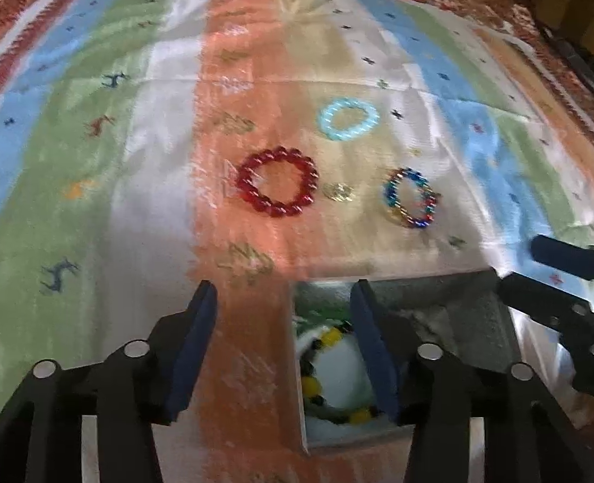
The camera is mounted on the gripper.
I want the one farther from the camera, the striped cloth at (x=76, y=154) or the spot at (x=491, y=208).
the spot at (x=491, y=208)
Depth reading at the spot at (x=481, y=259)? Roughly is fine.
27 cm
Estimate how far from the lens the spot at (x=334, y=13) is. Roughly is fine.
48 cm
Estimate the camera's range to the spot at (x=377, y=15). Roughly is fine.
53 cm
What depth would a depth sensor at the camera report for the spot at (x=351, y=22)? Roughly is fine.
47 cm
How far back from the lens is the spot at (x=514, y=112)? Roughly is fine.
46 cm
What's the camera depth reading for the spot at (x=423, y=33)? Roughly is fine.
52 cm
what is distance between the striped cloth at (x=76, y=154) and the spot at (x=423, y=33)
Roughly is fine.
64 cm
